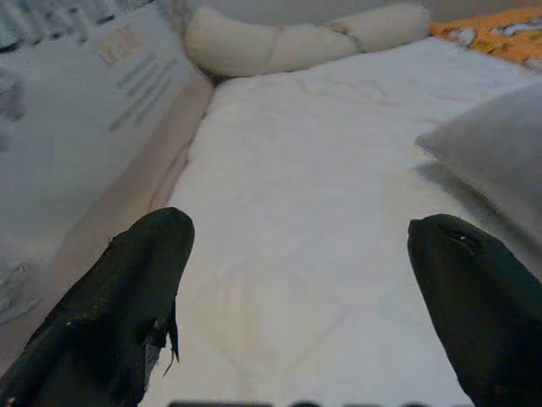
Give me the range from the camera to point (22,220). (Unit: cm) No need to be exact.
About 33 cm.

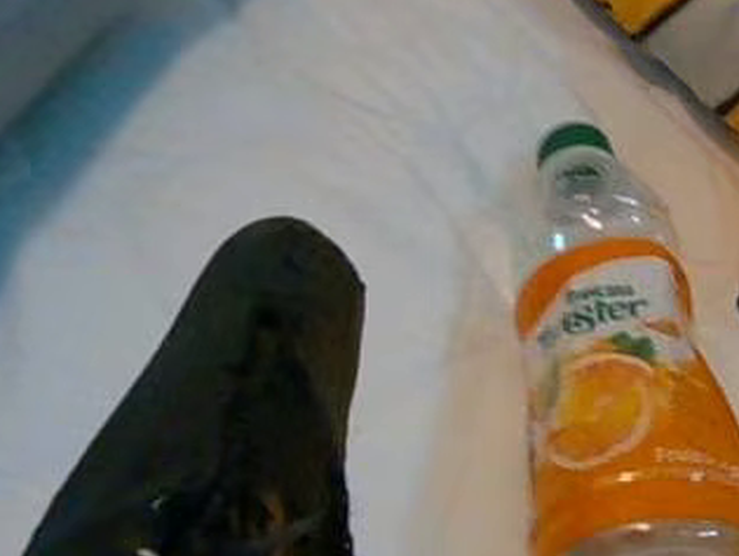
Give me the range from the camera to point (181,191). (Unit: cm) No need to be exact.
About 36 cm.

